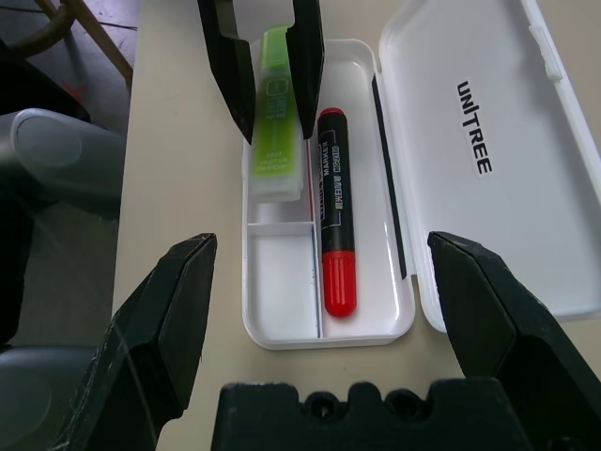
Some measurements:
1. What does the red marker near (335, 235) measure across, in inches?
Around 0.6 in, I'd say.
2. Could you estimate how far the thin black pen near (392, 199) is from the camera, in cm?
21.1 cm.
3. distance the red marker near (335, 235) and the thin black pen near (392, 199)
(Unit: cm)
The distance is about 4.3 cm.
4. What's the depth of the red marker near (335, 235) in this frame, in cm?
19.5 cm.
